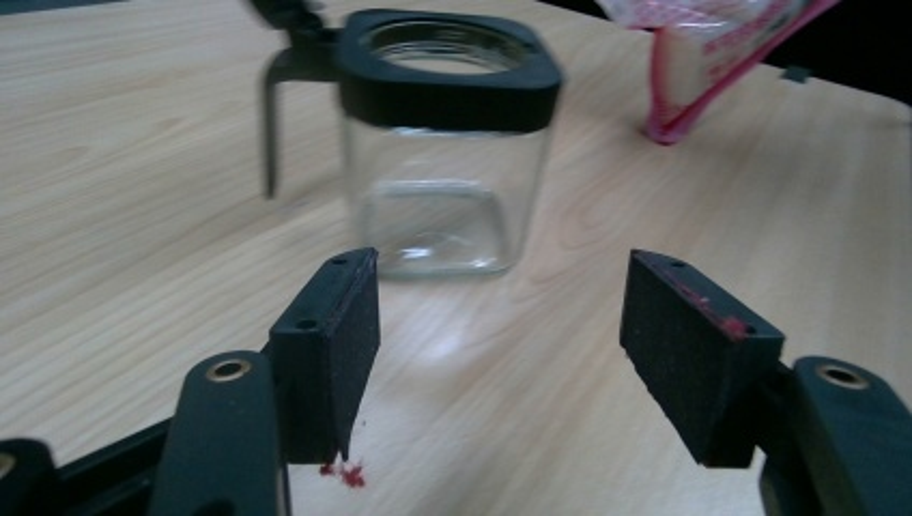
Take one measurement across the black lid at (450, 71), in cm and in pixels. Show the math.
Actual size: about 6.7 cm
Endpoints: (337, 64), (561, 79)
Size in pixels = sqrt((561 - 337)^2 + (79 - 64)^2) = 225 px
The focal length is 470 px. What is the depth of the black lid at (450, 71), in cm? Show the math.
Distance = focal length * actual size / size in pixels = 470 * 6.7 / 225 = 14.0 cm
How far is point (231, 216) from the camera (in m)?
0.21
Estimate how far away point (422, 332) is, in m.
0.17
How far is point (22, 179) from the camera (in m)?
0.21
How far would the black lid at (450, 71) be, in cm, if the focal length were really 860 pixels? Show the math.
Distance = focal length * actual size / size in pixels = 860 * 6.7 / 225 = 25.6 cm
